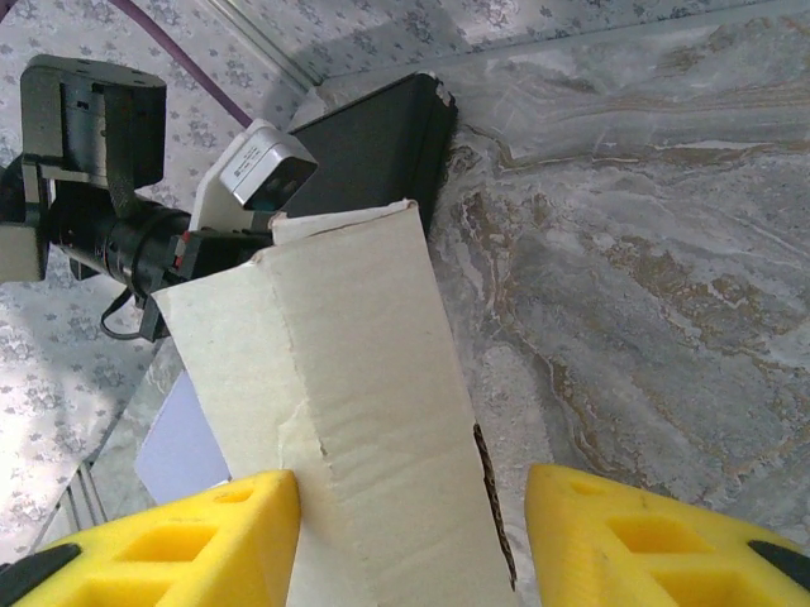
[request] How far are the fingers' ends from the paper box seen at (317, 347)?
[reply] 34 mm.
